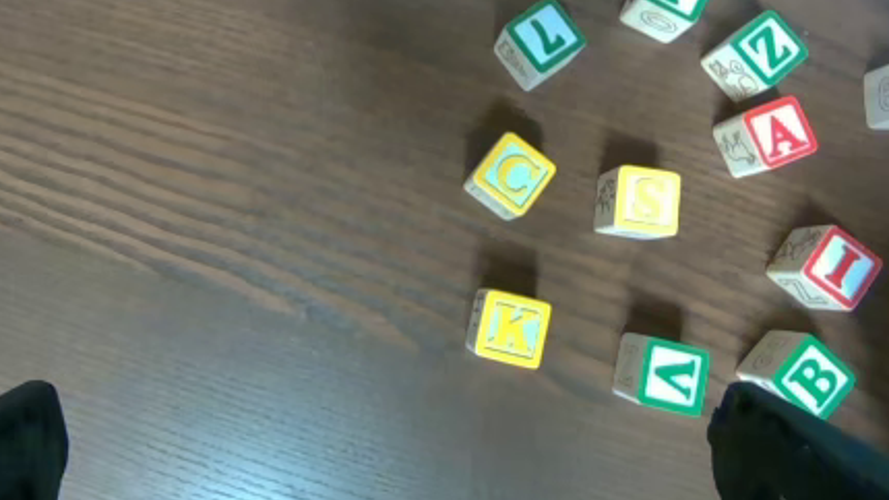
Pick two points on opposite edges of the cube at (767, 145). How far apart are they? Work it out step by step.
Real span ≈ 3.1 cm
Edge pixels: (752, 108), (776, 167)
Span in the image = √((776 - 752)² + (167 - 108)²) = 64 px
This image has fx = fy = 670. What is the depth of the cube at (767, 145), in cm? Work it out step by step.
Distance = focal length · real span / span in the image = 670 · 3.1 / 64 = 32.5 cm
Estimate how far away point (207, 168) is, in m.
0.341
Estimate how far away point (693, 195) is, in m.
0.346
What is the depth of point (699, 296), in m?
0.339
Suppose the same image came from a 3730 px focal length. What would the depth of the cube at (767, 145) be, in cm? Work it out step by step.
Distance = focal length · real span / span in the image = 3730 · 3.1 / 64 = 180.7 cm
